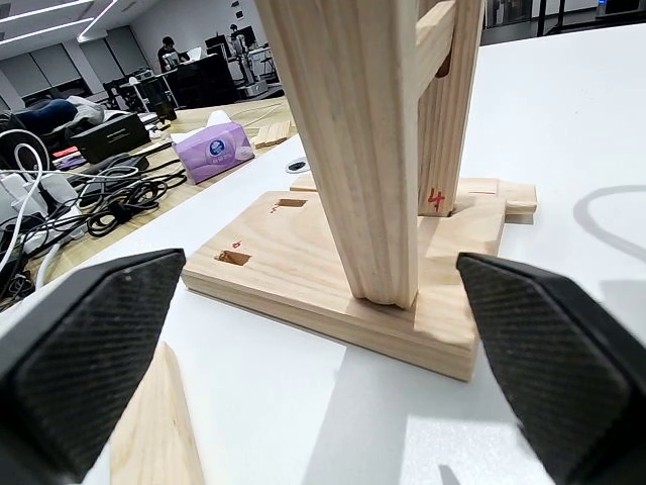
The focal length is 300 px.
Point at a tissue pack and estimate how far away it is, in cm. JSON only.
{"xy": [220, 147], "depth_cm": 53.0}
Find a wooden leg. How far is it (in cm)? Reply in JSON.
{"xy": [445, 101], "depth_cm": 18.1}
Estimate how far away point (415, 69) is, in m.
0.091
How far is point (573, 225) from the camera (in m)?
0.224
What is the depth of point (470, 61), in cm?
16.8
